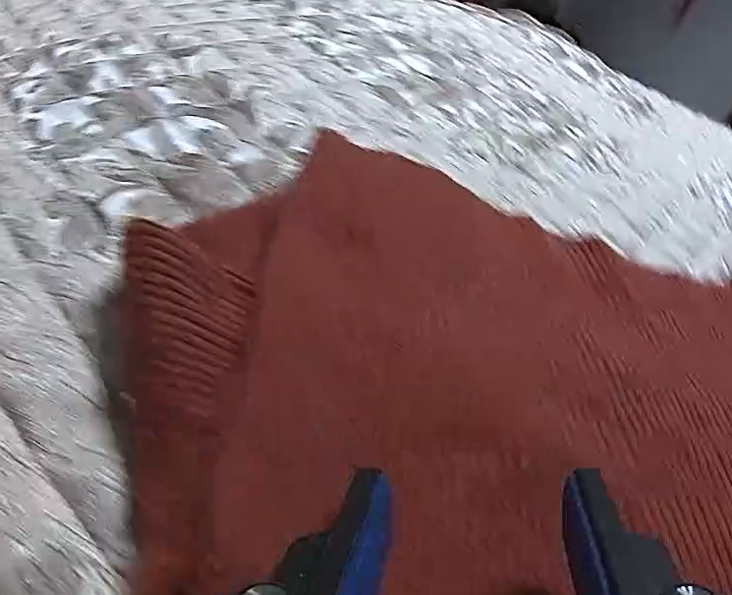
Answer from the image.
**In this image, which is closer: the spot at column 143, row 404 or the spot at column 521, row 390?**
The spot at column 143, row 404.

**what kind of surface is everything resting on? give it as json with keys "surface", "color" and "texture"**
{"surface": "soft-looking cover", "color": "whitish grey", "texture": "wrinkled, with shiny patches"}

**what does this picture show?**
a rust-red knit garment with a ribbed edge lies on a shiny, textured whitish-grey covering, with two dark gripper fingers reaching in from the bottom.

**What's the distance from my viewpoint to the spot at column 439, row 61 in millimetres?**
About 398 millimetres from the camera.

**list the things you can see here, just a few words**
reddish knit garment, silvery white textured cover, two black and blue gripper fingers

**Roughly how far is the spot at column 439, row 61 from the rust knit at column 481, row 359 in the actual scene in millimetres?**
roughly 291 millimetres

